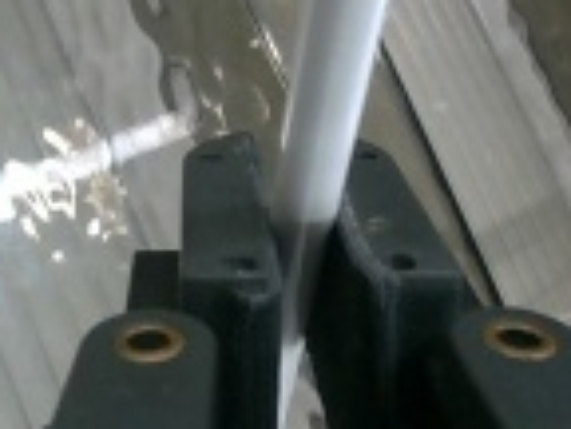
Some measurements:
what is distance of the spot at pixel x=200, y=105 to the camera 0.196 metres
Given 0.1 metres, is the spot at pixel x=231, y=248 nearer the camera than that? True or false? true
Estimate how far the spot at pixel x=493, y=57 lies from the spot at pixel x=200, y=97 in the physical scene. 0.184 metres
Report the depth value at the spot at pixel x=457, y=129. 0.317 metres
Checking: how far is the spot at pixel x=25, y=45 from my camera right now? 0.224 metres
Of the spot at pixel x=493, y=57 and the spot at pixel x=200, y=97, which lies nearer to the camera? the spot at pixel x=200, y=97
How far off is the spot at pixel x=49, y=200 from whoever took this picture? 0.216 metres
Can you estimate how far the spot at pixel x=25, y=45 is from the spot at pixel x=49, y=200? 0.044 metres
